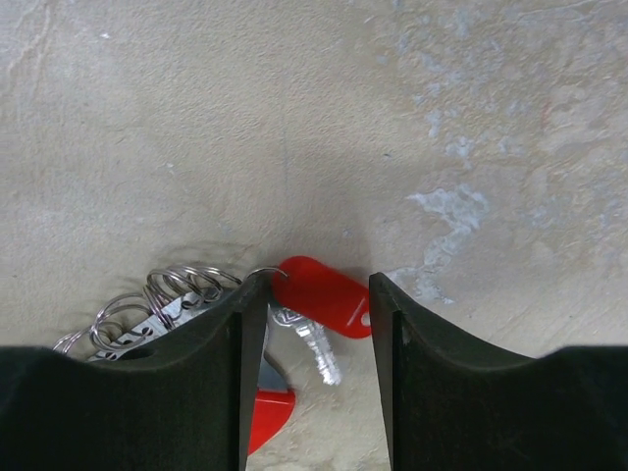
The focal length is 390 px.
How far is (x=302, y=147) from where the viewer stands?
0.434ft

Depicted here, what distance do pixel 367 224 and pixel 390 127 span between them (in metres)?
0.037

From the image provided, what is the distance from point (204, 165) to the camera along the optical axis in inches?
5.16

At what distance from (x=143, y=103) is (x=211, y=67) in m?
0.025

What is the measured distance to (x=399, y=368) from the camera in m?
0.093

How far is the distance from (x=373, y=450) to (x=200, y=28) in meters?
0.208

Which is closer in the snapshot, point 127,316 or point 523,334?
point 127,316

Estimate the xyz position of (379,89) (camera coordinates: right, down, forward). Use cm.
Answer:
(1.9, -5.0, 12.7)

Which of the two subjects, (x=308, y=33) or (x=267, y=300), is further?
(x=267, y=300)

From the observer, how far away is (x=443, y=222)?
0.151 meters

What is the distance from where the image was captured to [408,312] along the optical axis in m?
0.102

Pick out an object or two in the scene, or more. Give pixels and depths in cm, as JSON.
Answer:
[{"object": "key", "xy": [319, 294], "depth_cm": 15.2}]

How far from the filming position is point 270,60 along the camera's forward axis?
0.393 ft

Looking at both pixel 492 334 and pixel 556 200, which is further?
pixel 492 334

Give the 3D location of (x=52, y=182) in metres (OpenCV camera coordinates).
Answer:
(-0.090, -0.020, 0.128)

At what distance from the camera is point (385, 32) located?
0.394 feet

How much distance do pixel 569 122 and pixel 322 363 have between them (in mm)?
139

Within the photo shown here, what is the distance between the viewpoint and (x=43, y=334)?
5.98 inches
